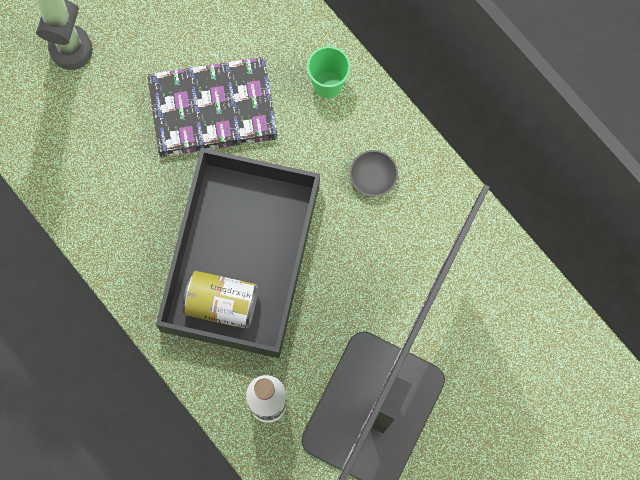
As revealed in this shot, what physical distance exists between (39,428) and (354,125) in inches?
39.68

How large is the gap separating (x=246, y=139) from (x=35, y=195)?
36.6 cm

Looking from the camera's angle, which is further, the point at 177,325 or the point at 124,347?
the point at 124,347

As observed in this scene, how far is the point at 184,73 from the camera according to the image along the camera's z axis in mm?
2175

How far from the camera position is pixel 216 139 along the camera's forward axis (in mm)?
2150

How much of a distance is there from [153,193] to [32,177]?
0.206 metres

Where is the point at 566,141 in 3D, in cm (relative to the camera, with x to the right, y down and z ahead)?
(41.2, -16.5, 215.1)

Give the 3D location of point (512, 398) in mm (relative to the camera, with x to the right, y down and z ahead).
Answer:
(314, 258, 2095)

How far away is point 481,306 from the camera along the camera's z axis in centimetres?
212.8

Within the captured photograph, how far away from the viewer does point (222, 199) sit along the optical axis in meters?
2.159

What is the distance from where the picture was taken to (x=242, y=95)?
2.167 metres

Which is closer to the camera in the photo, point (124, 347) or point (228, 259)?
point (228, 259)

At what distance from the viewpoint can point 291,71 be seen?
87.16 inches

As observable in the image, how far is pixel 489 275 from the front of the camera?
2139mm

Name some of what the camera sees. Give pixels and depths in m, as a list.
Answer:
- book (212, 107): 2.162 m
- bottle (266, 398): 1.859 m

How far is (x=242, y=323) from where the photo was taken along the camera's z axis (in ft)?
6.751

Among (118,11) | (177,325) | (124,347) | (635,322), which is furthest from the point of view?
(124,347)

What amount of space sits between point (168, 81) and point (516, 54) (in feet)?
1.908
